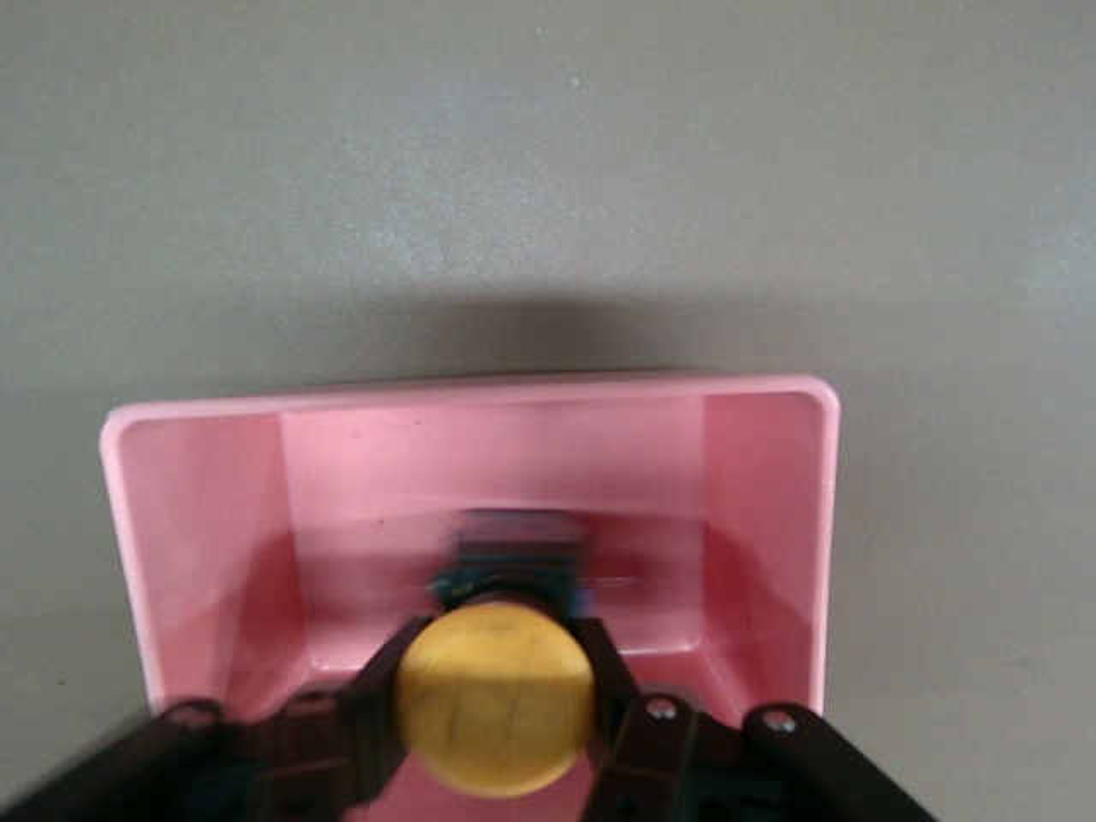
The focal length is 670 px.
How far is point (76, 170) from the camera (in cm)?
18.2
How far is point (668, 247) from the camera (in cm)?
19.3
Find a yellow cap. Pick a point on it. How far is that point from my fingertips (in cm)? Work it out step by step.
Where the fingertips would meet: at (508, 654), depth ~ 16.4 cm
Yellow cap: at (497, 697), depth ~ 12.3 cm
Ahead = object depth - fingertip depth = 12.3 - 16.4 = -4.1 cm
Right of the fingertips ~ 0.1 cm
Down from the fingertips ~ -0.7 cm
Total distance = sqrt(ahead**2 + right**2 + down**2) = sqrt((-4.1)**2 + 0.1**2 + (-0.7)**2) = 4.2 cm
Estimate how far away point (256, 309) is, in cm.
19.0
